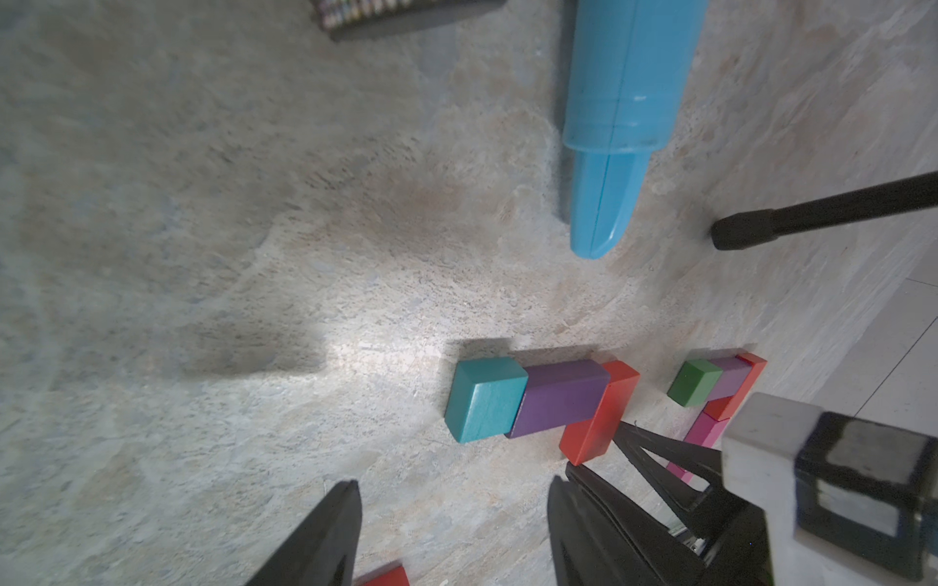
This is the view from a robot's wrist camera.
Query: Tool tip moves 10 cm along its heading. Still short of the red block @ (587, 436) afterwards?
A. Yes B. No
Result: B
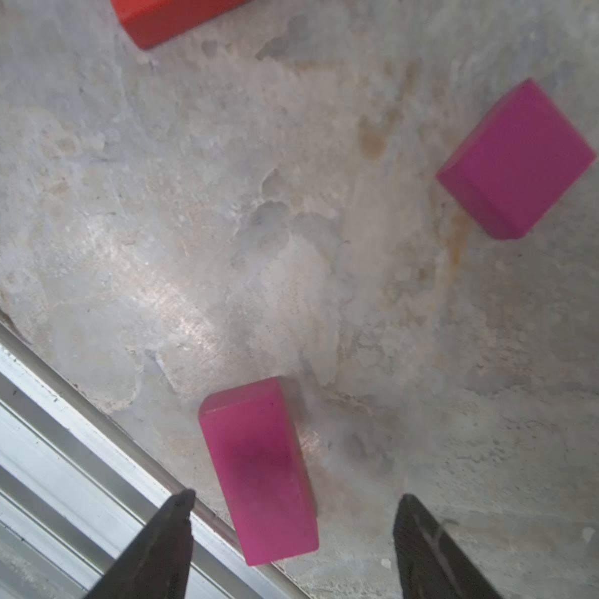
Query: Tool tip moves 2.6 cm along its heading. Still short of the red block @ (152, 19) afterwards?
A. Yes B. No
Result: A
